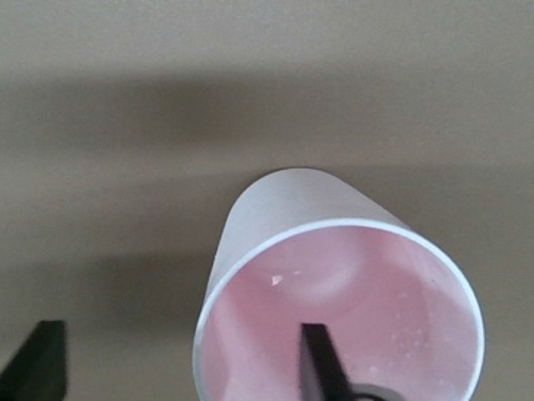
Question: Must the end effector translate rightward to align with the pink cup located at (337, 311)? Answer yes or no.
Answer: Yes

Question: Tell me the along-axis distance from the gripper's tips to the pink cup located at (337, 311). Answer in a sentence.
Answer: The remaining forward travel before the fingers are even with the pink cup located at (337, 311) is 2.1 inches.

